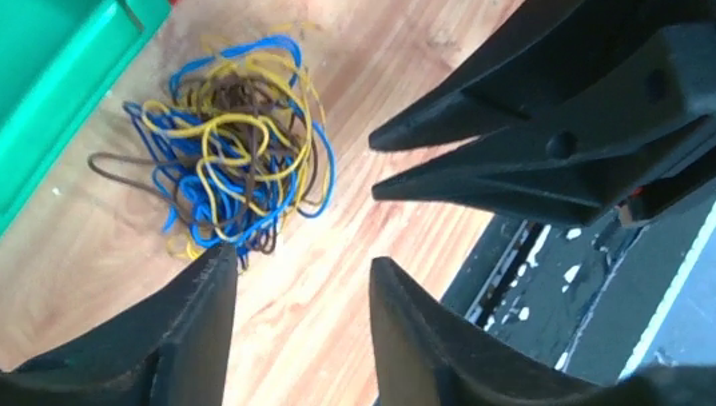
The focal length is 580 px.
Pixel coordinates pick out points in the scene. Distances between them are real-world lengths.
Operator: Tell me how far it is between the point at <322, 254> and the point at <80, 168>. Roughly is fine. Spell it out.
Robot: thirteen centimetres
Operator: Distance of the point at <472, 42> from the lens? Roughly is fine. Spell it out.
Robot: thirty-three centimetres
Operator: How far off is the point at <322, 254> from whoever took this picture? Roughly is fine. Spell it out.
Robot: thirty centimetres
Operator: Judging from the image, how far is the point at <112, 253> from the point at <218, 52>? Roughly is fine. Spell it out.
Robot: eleven centimetres
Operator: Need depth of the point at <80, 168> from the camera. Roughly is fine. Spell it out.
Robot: twenty-five centimetres
